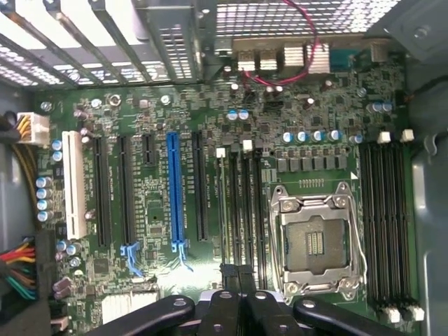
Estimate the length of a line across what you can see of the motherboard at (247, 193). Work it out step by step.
Actual size: about 31.4 cm
Opposite edges: (40, 205), (411, 185)
Size in pixels = sqrt((411 - 40)^2 + (205 - 185)^2) = 372 px
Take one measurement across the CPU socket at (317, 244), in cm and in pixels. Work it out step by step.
Actual size: about 8.2 cm
Opposite edges: (315, 195), (320, 292)
Size in pixels = sqrt((320 - 315)^2 + (292 - 195)^2) = 97 px
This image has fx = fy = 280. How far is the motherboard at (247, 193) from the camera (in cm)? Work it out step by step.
Depth = focal length * actual size / size in pixels = 280 * 31.4 / 372 = 23.6 cm
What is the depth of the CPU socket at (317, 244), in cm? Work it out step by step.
Depth = focal length * actual size / size in pixels = 280 * 8.2 / 97 = 23.7 cm
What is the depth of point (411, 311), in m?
0.22
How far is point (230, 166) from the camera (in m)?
0.23
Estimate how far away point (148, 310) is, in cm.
8.6
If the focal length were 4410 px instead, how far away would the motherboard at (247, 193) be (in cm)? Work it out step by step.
Depth = focal length * actual size / size in pixels = 4410 * 31.4 / 372 = 372.2 cm
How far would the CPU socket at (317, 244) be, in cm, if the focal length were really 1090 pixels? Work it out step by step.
Depth = focal length * actual size / size in pixels = 1090 * 8.2 / 97 = 92.1 cm
